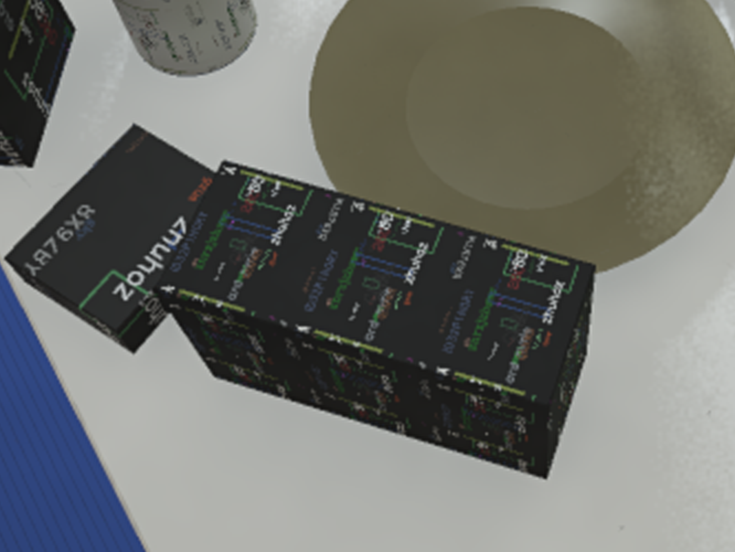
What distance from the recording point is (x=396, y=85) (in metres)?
0.607

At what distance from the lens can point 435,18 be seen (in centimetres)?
62.2

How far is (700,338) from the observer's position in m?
0.530

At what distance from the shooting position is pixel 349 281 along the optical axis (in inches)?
18.06

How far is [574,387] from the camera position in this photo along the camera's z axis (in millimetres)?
519

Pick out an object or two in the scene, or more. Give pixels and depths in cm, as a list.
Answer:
- box [115,237]: 56.2 cm
- plate [530,91]: 59.7 cm

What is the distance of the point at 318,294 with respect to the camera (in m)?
0.458

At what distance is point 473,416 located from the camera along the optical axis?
46.7cm

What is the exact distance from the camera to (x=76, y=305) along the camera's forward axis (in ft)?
1.803
